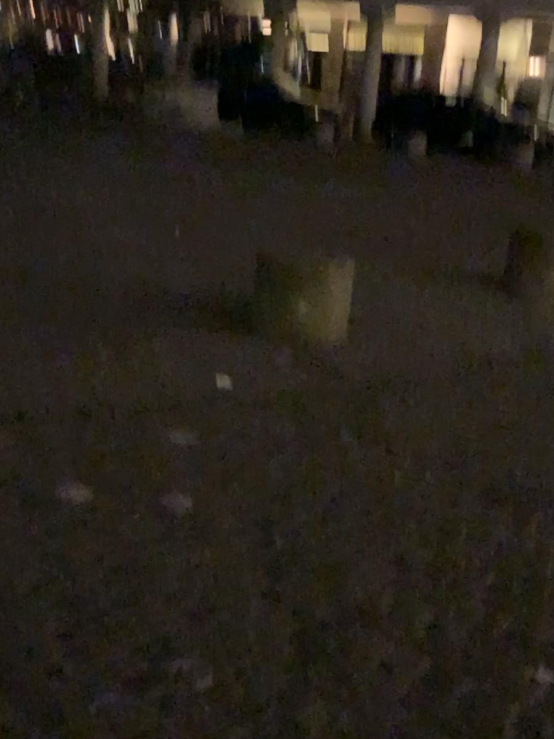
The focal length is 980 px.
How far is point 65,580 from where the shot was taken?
2.32 m

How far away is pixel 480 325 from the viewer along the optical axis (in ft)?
16.5

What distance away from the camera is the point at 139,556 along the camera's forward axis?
2.46 m

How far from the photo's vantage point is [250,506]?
2804 mm

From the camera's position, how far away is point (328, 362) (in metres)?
4.18

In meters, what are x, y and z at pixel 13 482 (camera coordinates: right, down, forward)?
(-0.76, 0.33, 2.80)

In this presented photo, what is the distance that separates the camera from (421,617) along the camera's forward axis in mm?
2316

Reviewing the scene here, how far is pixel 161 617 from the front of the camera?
7.24 feet

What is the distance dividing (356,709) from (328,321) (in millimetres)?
2825

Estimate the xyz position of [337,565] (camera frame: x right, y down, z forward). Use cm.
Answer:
(15, 50, 251)

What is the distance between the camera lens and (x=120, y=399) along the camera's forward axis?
354 cm

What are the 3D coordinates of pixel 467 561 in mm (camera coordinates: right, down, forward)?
(498, 503, 2600)

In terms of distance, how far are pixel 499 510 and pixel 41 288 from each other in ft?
8.93

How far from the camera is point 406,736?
1889mm
